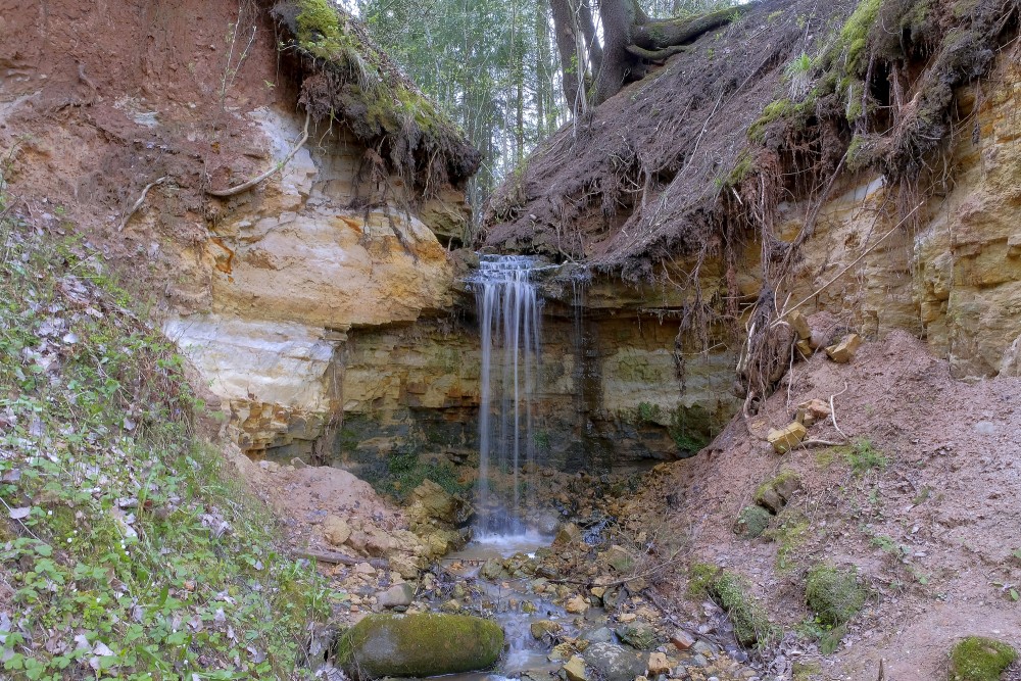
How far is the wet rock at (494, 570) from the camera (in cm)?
640.2
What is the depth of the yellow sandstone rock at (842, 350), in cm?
576.6
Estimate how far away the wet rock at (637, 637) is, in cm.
479.7
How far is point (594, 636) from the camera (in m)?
4.893
